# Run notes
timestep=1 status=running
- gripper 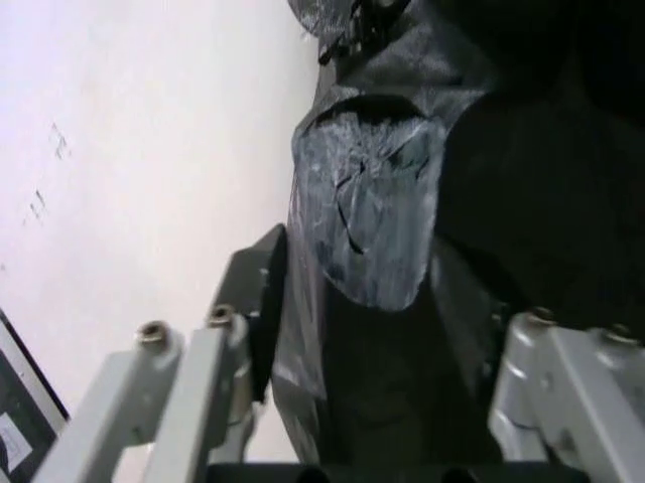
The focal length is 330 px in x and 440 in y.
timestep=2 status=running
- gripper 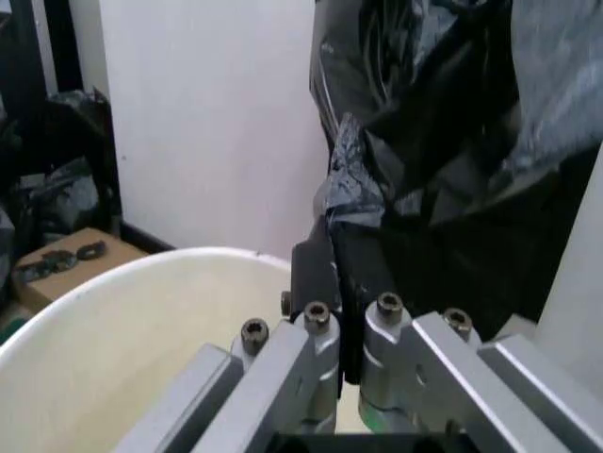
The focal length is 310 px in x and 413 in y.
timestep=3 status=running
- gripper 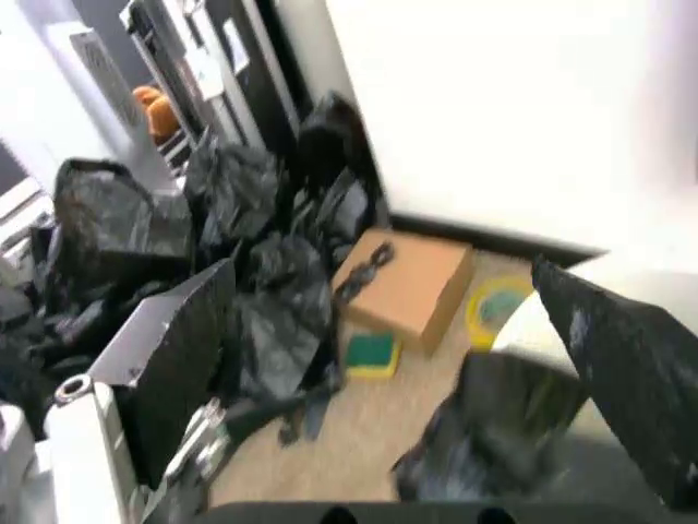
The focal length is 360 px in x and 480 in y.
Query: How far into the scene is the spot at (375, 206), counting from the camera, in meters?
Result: 1.004 m.
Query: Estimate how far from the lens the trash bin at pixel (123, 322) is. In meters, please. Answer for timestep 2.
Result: 0.268 m.
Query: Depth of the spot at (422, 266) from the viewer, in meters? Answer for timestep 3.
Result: 0.725 m.
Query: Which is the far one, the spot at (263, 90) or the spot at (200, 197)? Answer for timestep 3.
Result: The spot at (263, 90).
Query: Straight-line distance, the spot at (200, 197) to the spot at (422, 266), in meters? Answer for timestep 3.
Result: 0.562 m.
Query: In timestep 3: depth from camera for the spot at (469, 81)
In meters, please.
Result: 0.599 m.
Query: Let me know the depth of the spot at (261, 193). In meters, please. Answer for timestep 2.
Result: 0.561 m.
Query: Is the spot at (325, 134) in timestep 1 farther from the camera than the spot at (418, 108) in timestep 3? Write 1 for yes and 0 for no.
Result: 0
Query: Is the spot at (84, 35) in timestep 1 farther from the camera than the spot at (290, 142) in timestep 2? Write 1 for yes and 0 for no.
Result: 0
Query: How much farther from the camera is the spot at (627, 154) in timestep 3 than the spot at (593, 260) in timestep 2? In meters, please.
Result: 0.130 m.
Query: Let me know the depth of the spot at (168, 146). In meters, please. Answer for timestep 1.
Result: 0.254 m.
